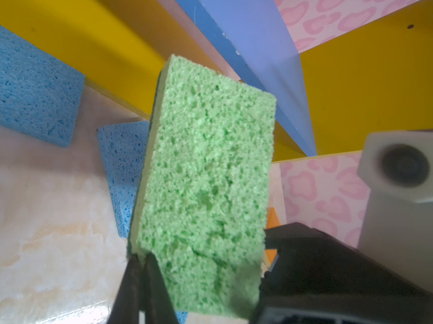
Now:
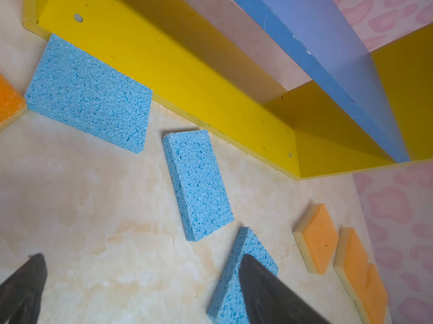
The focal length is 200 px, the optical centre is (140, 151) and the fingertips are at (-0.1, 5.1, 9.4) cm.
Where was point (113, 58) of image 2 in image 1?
[33, 32]
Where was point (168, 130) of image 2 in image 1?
[105, 120]
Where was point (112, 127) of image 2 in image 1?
[28, 118]
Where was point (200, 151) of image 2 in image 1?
[138, 144]
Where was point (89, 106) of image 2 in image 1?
out of view
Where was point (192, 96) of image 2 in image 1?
[134, 84]
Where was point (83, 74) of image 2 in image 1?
out of view
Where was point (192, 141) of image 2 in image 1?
[130, 133]
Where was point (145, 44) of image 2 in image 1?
[79, 19]
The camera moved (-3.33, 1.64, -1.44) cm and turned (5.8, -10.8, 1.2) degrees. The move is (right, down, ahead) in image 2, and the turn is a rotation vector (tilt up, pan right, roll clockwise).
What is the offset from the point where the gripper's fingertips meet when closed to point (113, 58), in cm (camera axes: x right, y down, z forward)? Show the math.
In image 1: (33, 32)
Lens distortion: small
Corrected for the turn = (33, 32) rotated by (-5.8, 10.8, -1.2) degrees = (80, 67)
Disparity in x = 80 - 113 = -33 px
Pixels from centre = 80 - 140 = -60 px
Depth = (focal length * move right - pixels from centre * move ahead) / disparity = (200 * (-3.33) - (-60) * (-1.44)) / (-33) = (-666 - 86.4) / (-33) = -752.4 / (-33) = 22.8 cm
Right of the camera ≈ -3.1 cm
Down from the camera ≈ -9.9 cm
Offset = (right, down, depth) - fingertips = (-3.1, -9.9, 22.8) - (-0.1, 5.1, 9.4) = (-3.0, -15.0, 13.4) cm
Between the fingers? no
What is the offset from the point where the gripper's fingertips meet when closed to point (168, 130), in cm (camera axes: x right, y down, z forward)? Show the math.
In image 1: (105, 120)
Lens distortion: small
Corrected for the turn = (105, 120) rotated by (-5.8, 10.8, -1.2) degrees = (143, 141)
Disparity in x = 143 - 168 = -25 px
Pixels from centre = 143 - 140 = 3 px
Depth = (focal length * move right - pixels from centre * move ahead) / disparity = (200 * (-3.33) - 3 * (-1.44)) / (-25) = (-666 - (-4.32)) / (-25) = -661.68 / (-25) = 26.5 cm
Right of the camera = (x - centre x) * depth / focal length = (168 - 140) * 26.5 / 200 = 3.7 cm
Down from the camera = (y - centre y) * depth / focal length = (130 - 151) * 26.5 / 200 = -2.8 cm
Offset = (right, down, depth) - fingertips = (3.7, -2.8, 26.5) - (-0.1, 5.1, 9.4) = (3.8, -7.9, 17.1) cm
Between the fingers? no
